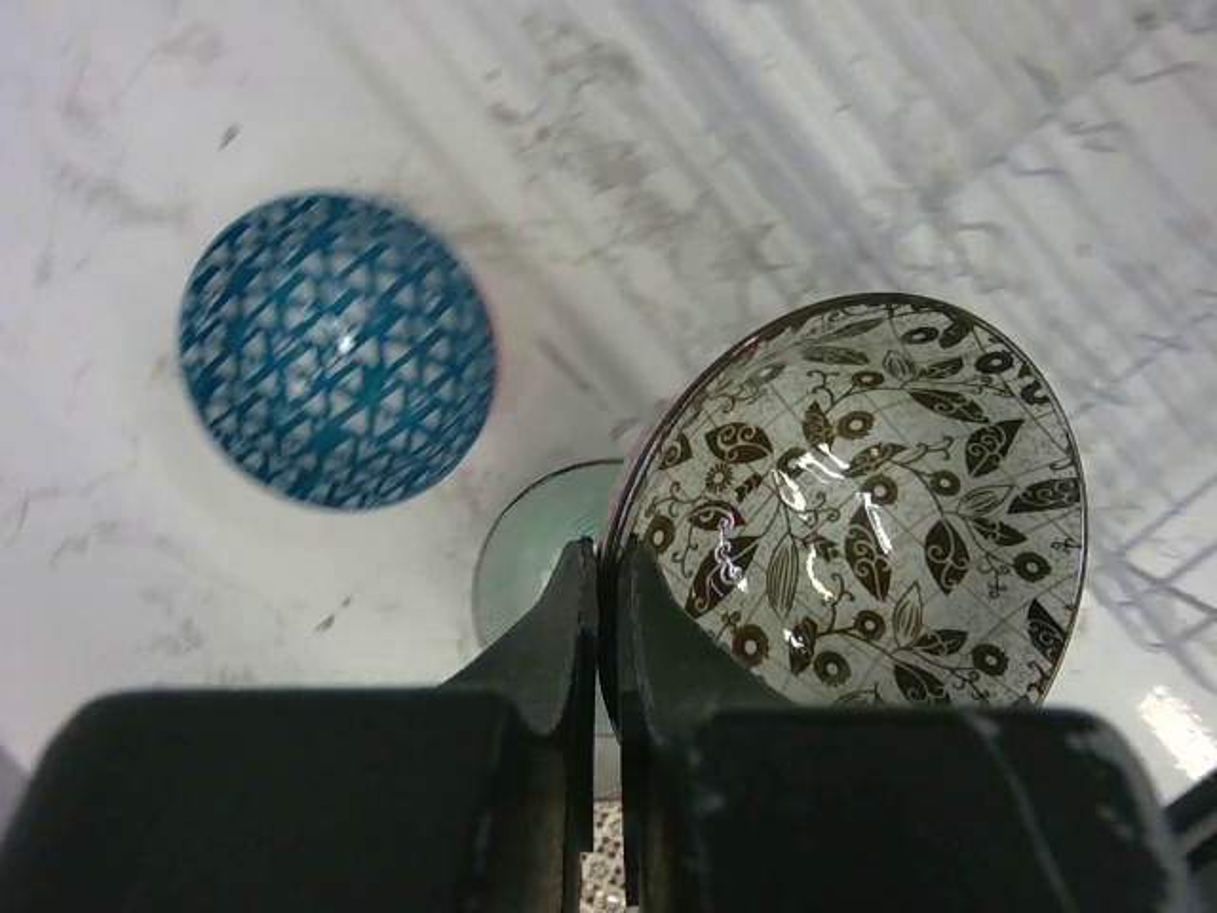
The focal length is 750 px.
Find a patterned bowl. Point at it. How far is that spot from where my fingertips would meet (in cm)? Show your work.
Where the fingertips would meet: at (611, 552), depth ≈ 14.9 cm
Patterned bowl: at (339, 337), depth ≈ 31.8 cm
Forward = object depth − fingertip depth = 31.8 − 14.9 = 16.9 cm
Right of the fingertips ≈ -11.8 cm
Down from the fingertips ≈ -7.1 cm
Total distance = √(forward² + right² + down²) = √(16.9² + (-11.8)² + (-7.1)²) = 21.8 cm
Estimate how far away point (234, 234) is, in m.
0.27
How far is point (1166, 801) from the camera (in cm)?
35.7
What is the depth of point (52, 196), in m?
0.35
